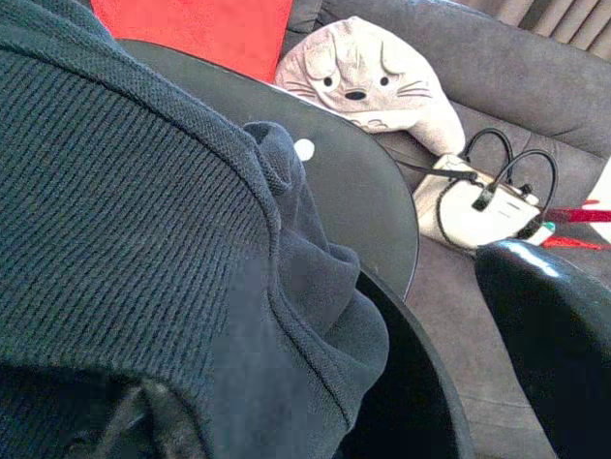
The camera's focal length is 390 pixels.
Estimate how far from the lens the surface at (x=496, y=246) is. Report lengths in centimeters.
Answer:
Roughly 10 cm from the viewpoint.
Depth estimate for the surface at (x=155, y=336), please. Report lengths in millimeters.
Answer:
I'd estimate 60 mm.
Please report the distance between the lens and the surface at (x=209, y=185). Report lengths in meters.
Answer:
It's roughly 0.07 m from the lens.
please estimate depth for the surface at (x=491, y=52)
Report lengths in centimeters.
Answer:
90 cm, roughly.
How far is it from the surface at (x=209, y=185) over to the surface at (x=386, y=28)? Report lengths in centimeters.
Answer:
approx 95 cm
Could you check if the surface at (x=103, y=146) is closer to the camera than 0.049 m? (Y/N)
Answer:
N
